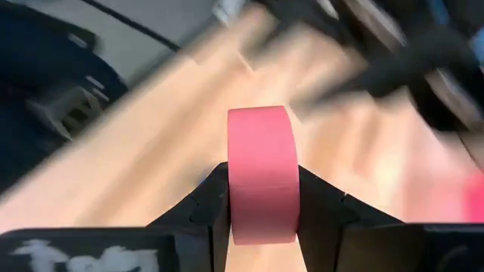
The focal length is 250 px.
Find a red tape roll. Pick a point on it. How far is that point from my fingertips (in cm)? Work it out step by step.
Where the fingertips would meet: at (264, 177), depth: about 10.9 cm
Red tape roll: at (262, 157), depth: about 8.6 cm
Ahead = object depth - fingertip depth = 8.6 - 10.9 = -2.3 cm
Right of the fingertips: about -0.3 cm
Down from the fingertips: about -1.1 cm
Total distance = sqrt(ahead^2 + right^2 + down^2) = sqrt((-2.3)^2 + (-0.3)^2 + (-1.1)^2) = 2.6 cm
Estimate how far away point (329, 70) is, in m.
0.446
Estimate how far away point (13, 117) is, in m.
0.263
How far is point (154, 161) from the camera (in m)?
0.275
